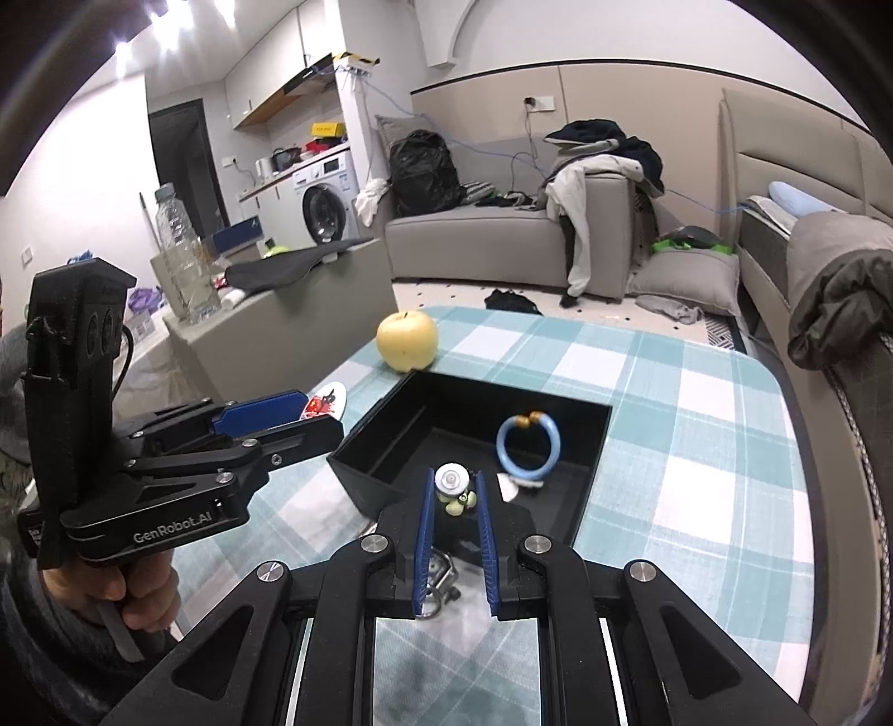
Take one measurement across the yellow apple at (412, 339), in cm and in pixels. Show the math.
Actual span ≈ 7.4 cm
Endpoints: (376, 346), (437, 336)
Span in the image = √((437 − 376)² + (346 − 336)²) = 62 px
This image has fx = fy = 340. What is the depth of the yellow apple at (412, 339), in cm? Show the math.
Distance = focal length × actual span ÷ span in the image = 340 × 7.4 ÷ 62 = 40.6 cm
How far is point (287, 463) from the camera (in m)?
0.137
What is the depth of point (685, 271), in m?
1.083
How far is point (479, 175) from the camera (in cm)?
166.8
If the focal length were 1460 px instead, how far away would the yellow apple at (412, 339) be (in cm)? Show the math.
Distance = focal length × actual span ÷ span in the image = 1460 × 7.4 ÷ 62 = 174.3 cm
